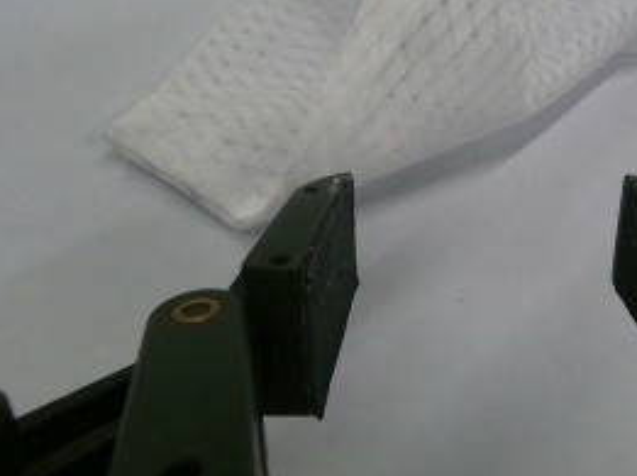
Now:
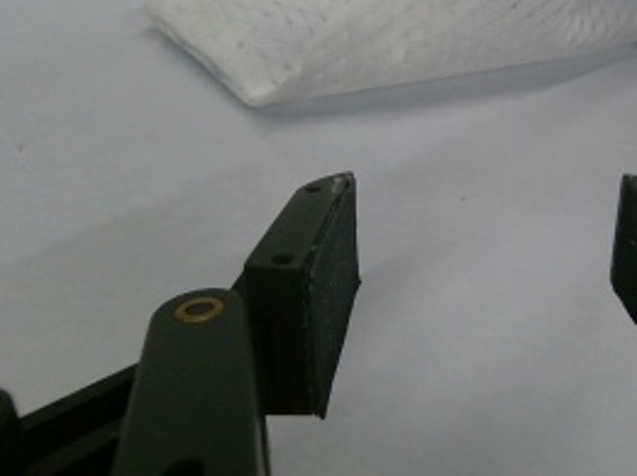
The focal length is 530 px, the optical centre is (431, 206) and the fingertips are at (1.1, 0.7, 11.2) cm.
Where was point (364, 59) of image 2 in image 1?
[351, 162]
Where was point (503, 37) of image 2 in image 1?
[497, 101]
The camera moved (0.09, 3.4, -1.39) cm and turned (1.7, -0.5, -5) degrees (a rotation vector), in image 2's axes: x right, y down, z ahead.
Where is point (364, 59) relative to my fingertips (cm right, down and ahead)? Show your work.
Match in image 1: (351, 162)
Lens distortion: small
With the camera's turn undone = (351, 162) rotated by (-1.7, 0.5, 5) degrees = (359, 171)
Parallax in y = 171 - 59 = 112 px
Pixels from centre = 171 - 206 = -35 px
Depth = (focal length * move down - pixels from centre * move ahead) / parallax = (530 * 3.4 - (-35) * (-1.39)) / 112 = (1802 - 48.65) / 112 = 1753.35 / 112 = 15.7 cm
Right of the camera = (x - centre x) * depth / focal length = (364 - 431) * 15.7 / 530 = -2.0 cm
Down from the camera = (y - centre y) * depth / focal length = (59 - 206) * 15.7 / 530 = -4.4 cm
From the fingertips = (right, down, depth) - fingertips = (-2.0, -4.4, 15.7) - (1.1, 0.7, 11.2) = (-3.1, -5.1, 4.5) cm
Would the fingertips close on that exact spot? no
